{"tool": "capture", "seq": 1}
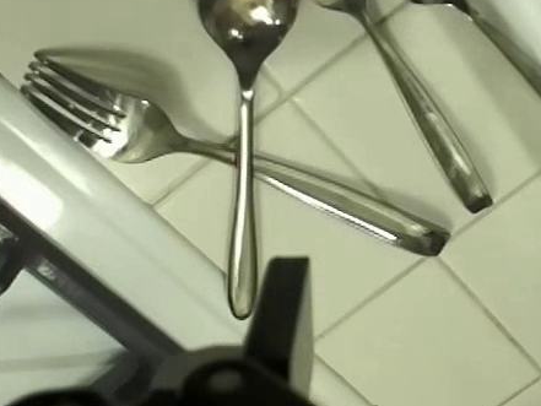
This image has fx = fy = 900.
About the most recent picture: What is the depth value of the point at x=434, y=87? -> 402 millimeters
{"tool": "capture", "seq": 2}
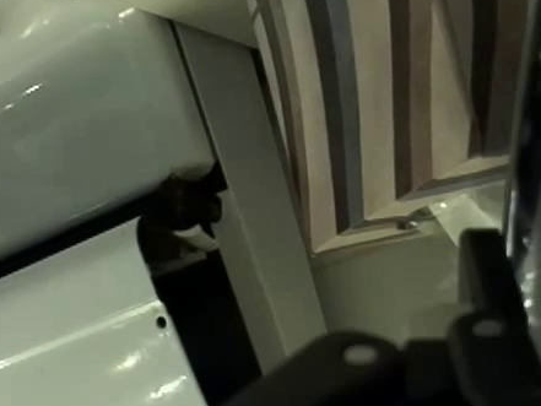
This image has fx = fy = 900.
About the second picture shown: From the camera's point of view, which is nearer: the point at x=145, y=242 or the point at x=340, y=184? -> the point at x=340, y=184
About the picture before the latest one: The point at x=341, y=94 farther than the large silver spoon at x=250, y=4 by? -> 52 millimeters
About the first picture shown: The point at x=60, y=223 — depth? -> 426 millimeters
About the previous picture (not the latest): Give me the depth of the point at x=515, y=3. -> 257 millimeters
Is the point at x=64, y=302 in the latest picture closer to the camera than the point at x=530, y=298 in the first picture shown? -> yes
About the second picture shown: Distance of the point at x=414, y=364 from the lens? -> 122 millimeters
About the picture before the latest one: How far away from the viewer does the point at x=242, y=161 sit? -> 404 millimeters
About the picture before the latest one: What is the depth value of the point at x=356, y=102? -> 403 millimeters
